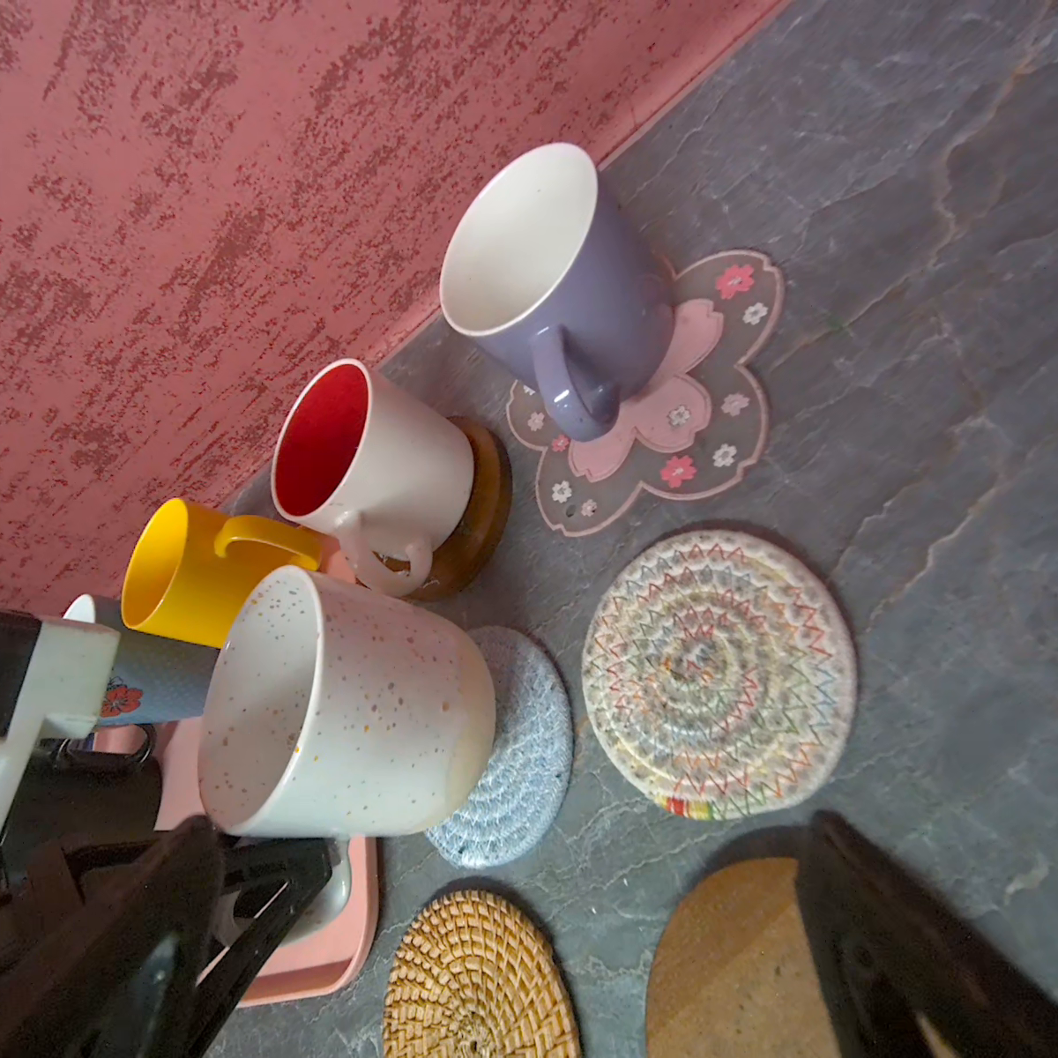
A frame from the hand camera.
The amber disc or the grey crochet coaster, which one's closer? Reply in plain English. For the grey crochet coaster versus the amber disc, closer to the camera is the grey crochet coaster.
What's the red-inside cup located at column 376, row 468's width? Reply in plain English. A grasp on the red-inside cup located at column 376, row 468 requires a jaw opening of about 11.1 cm.
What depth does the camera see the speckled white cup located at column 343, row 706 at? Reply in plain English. The range from the camera to the speckled white cup located at column 343, row 706 is 19.4 cm.
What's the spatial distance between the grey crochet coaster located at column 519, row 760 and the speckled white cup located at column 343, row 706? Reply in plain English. A straight line from the grey crochet coaster to the speckled white cup located at column 343, row 706 would be 11.1 cm long.
